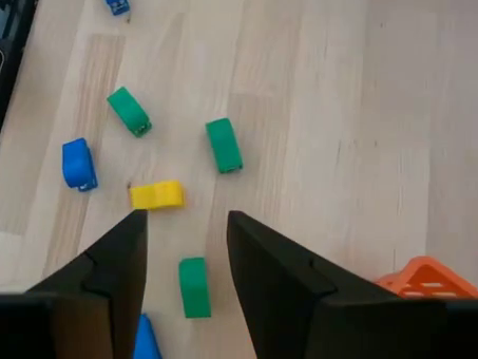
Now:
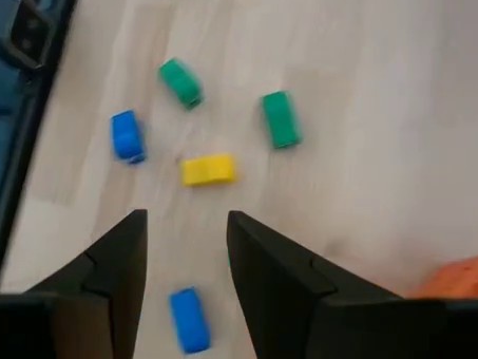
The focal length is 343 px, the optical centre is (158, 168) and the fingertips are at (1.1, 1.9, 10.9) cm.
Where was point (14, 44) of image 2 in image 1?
out of view
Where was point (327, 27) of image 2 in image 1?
[266, 58]
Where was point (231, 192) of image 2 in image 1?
[180, 217]
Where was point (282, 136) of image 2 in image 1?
[226, 162]
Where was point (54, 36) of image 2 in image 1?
[5, 66]
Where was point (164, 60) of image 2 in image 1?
[113, 89]
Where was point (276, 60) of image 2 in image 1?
[220, 88]
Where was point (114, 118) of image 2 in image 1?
[65, 146]
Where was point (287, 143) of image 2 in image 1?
[231, 168]
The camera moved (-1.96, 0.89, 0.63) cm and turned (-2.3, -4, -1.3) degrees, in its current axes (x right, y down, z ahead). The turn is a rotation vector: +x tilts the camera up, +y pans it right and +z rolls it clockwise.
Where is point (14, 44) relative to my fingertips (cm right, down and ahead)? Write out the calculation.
Same point in image 1: out of view, so can't triangulate
Depth ≈ 25.6 cm
Right of the camera = (x - centre x) × depth / focal length = (14 - 158) × 25.6 / 343 = -10.7 cm
Down from the camera = (y - centre y) × depth / focal length = (44 - 168) × 25.6 / 343 = -9.3 cm
From the fingertips = (right, down, depth) - fingertips = (-10.7, -9.3, 25.6) - (1.1, 1.9, 10.9) = (-11.8, -11.2, 14.7) cm
Between the fingers? no
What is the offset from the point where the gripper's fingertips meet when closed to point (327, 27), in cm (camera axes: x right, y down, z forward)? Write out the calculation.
Same point in image 1: (266, 58)
Lens distortion: small
Without the rotation = (266, 58) rotated by (2.3, 4, 1.3) degrees = (297, 42)
Disparity in x = 297 - 327 = -30 px
Pixels from centre = 297 - 158 = 139 px
Depth = (focal length × move right - pixels from centre × move ahead) / disparity = (343 × (-1.96) - 139 × 0.63) / (-30) = (-672.28 - 87.57) / (-30) = -759.85 / (-30) = 25.3 cm
Right of the camera ≈ 12.6 cm
Down from the camera ≈ -10.5 cm
From the fingertips = (right, down, depth) - fingertips = (12.6, -10.5, 25.3) - (1.1, 1.9, 10.9) = (11.5, -12.4, 14.4) cm
Between the fingers? no
